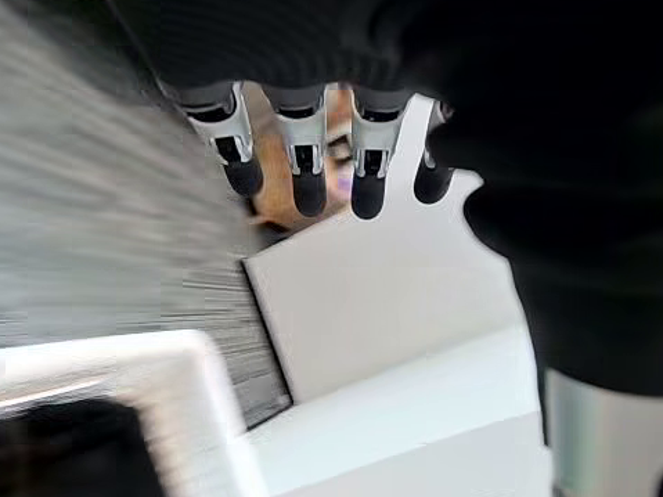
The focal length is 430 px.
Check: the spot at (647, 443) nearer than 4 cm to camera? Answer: No.
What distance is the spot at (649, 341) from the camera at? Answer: The camera is 0.066 m from the spot at (649, 341).
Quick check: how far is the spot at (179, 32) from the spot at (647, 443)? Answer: Close to 0.108 m.
